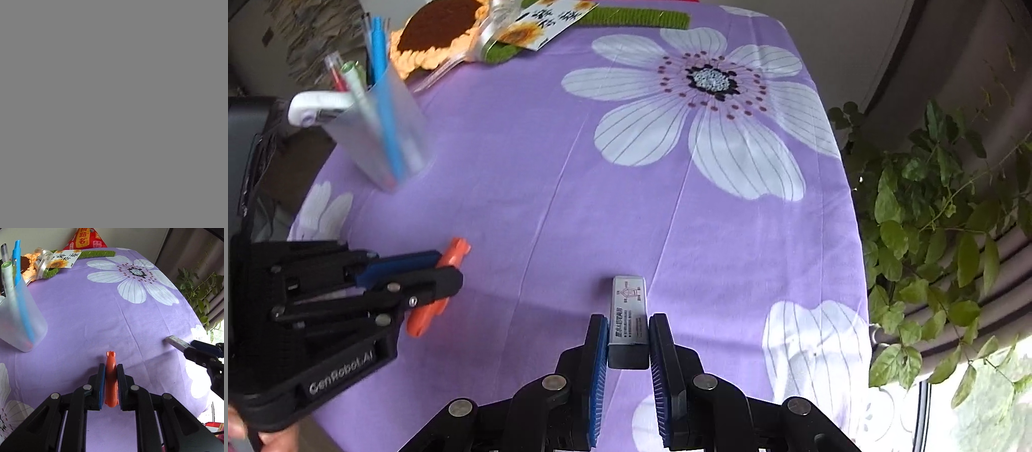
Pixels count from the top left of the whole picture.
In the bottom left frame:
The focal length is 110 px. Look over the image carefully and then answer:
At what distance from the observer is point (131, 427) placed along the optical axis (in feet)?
0.34

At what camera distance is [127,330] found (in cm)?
16.0

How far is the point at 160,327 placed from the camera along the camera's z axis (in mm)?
172

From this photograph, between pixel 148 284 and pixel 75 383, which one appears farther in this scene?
pixel 148 284

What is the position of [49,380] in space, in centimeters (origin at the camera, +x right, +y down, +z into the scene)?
(-8.3, 5.3, 11.5)

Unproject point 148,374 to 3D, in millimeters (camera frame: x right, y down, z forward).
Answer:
(52, 49, 137)

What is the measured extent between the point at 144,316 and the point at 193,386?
0.16 metres

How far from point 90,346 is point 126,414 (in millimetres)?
104

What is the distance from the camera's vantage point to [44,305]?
0.526 ft

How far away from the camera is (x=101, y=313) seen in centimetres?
16.7

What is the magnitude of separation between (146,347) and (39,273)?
0.27m

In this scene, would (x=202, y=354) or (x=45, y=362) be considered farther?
(x=45, y=362)

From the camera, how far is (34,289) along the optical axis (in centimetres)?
17.5

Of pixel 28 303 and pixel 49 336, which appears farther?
pixel 49 336

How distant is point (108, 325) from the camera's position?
15.9 cm

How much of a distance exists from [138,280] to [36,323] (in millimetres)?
233

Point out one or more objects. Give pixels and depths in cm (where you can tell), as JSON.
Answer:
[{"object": "purple floral cloth", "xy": [94, 310], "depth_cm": 16.8}, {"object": "blue pen", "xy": [19, 285]}, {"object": "pale green marker", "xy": [8, 279]}, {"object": "frosted translucent plastic pen cup", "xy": [15, 321]}]

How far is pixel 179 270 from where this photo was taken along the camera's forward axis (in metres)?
0.40
